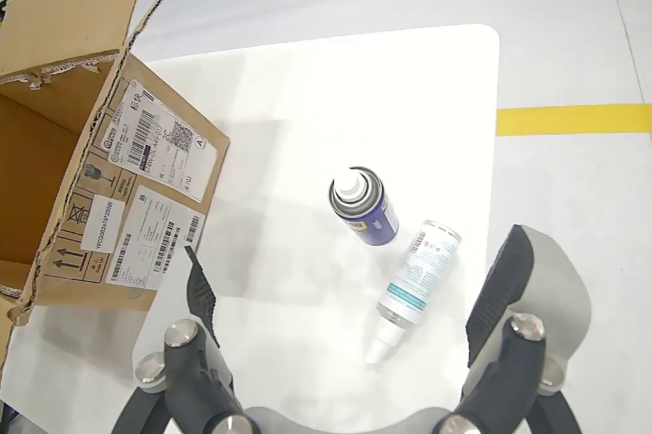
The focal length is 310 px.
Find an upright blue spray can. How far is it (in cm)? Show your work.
Pixel: (366, 212)
Edge pixels: (346, 223), (385, 191)
Apparent size = √((385 - 346)² + (223 - 191)²) = 50 px
Real size ≈ 3.9 cm
Distance = focal length · real size / apparent size = 310 · 3.9 / 50 = 24.2 cm
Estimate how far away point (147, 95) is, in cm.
29.8
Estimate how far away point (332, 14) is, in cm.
133.8
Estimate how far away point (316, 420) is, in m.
0.29
